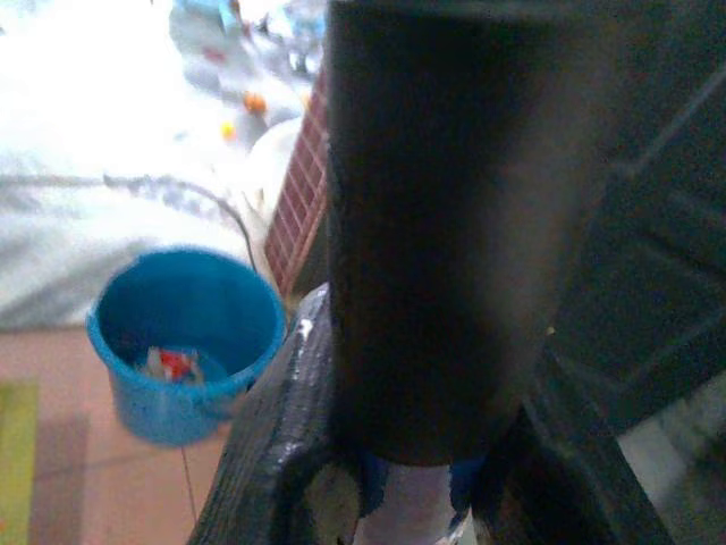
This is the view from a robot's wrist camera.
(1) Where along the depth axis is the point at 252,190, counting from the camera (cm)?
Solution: 120.1
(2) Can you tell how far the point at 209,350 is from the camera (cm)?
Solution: 83.0
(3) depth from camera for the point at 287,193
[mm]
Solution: 926
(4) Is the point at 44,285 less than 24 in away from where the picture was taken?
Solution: no
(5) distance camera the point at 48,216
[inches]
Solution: 37.9
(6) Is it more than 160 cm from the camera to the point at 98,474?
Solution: no
